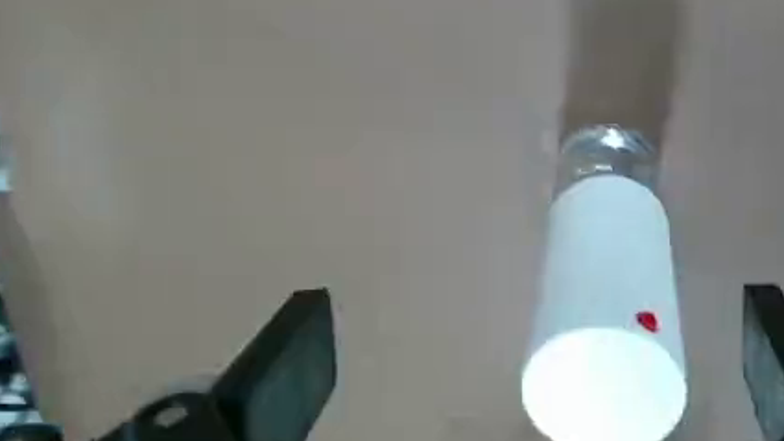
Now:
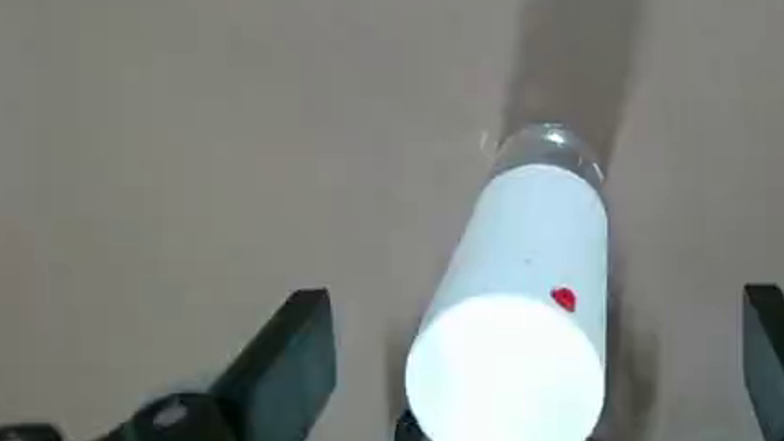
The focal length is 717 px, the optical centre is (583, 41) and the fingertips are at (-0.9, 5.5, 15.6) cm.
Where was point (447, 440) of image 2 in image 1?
out of view
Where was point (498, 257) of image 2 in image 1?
[584, 289]
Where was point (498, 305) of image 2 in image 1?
[591, 337]
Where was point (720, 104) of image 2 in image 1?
[762, 94]
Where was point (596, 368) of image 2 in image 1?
[679, 379]
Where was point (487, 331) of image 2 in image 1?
[584, 358]
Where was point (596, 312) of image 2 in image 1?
[675, 328]
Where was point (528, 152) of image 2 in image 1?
[590, 160]
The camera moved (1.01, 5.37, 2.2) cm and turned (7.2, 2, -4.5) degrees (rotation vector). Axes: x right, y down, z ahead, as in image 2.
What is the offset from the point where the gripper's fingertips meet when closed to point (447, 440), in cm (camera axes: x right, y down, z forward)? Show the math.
In image 1: out of view, so can't triangulate
Depth by eye ≈ 21.2 cm
Right of the camera = (x − centre x) × depth ÷ focal length = (447 − 583) × 21.2 ÷ 717 = -4.0 cm
Down from the camera = (y − centre y) × depth ÷ focal length = (440 − 41) × 21.2 ÷ 717 = 11.8 cm
From the fingertips = (right, down, depth) − fingertips = (-4.0, 11.8, 21.2) − (-0.9, 5.5, 15.6) = (-3.1, 6.3, 5.6) cm
Between the fingers? no
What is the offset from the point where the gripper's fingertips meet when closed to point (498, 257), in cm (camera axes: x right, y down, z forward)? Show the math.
In image 1: (584, 289)
Lens distortion: small
Without the rotation = (584, 289) rotated by (-7.2, -2, 4.5) degrees = (534, 394)
Disparity in y = 394 − 257 = 137 px
Pixels from centre = 394 − 41 = 353 px
Depth = (focal length × move down − pixels from centre × move ahead) ÷ disparity = (717 × 5.37 − 353 × 2.2) ÷ 137 = (3850.29 − 776.6) ÷ 137 = 3073.69 ÷ 137 = 22.4 cm
Right of the camera = (x − centre x) × depth ÷ focal length = (498 − 583) × 22.4 ÷ 717 = -2.7 cm
Down from the camera = (y − centre y) × depth ÷ focal length = (257 − 41) × 22.4 ÷ 717 = 6.7 cm
From the fingertips = (right, down, depth) − fingertips = (-2.7, 6.7, 22.4) − (-0.9, 5.5, 15.6) = (-1.8, 1.2, 6.8) cm
Between the fingers? no
